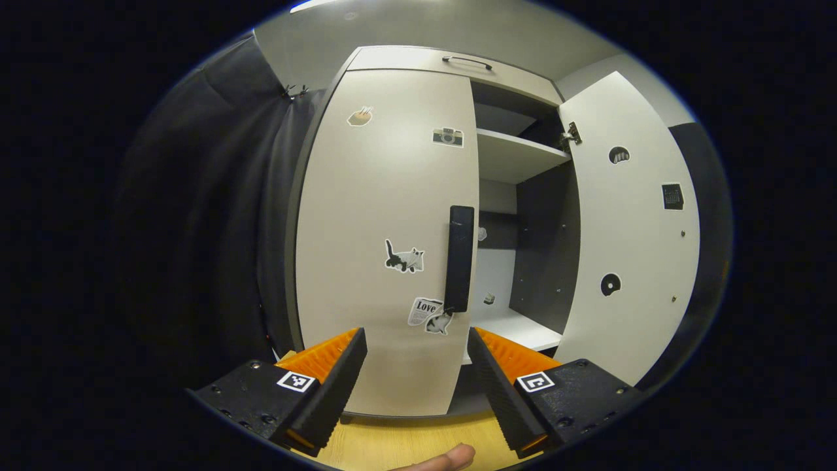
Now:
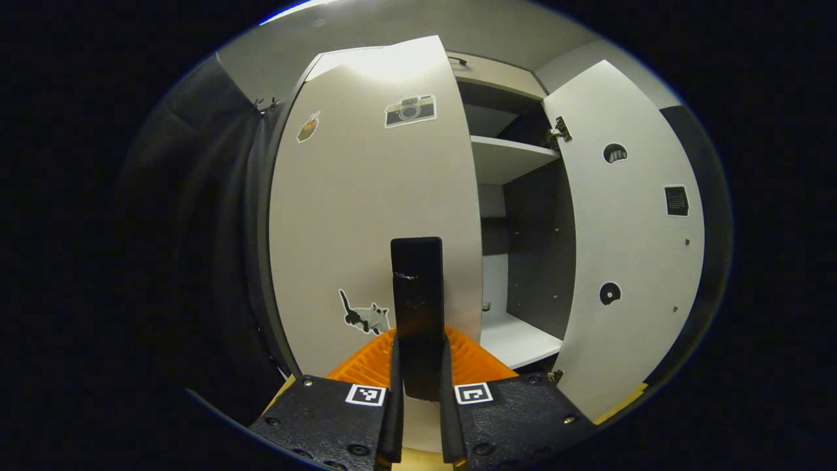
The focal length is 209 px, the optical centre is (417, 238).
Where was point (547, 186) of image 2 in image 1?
[557, 186]
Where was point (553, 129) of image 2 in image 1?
[566, 133]
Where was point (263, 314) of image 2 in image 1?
[268, 290]
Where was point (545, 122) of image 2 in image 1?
[559, 127]
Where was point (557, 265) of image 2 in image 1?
[561, 259]
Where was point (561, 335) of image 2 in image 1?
[561, 328]
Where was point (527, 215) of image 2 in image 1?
[537, 213]
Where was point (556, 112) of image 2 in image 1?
[569, 118]
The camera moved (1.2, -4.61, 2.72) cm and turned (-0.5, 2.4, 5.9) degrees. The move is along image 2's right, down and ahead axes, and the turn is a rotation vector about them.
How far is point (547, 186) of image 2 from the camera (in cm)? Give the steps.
Same point in image 1: (557, 186)
Lens distortion: too large to triangulate
Estimated depth ≈ 37.4 cm
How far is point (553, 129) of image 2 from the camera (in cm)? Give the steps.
Same point in image 1: (566, 133)
Lens distortion: too large to triangulate
Estimated depth ≈ 28.9 cm
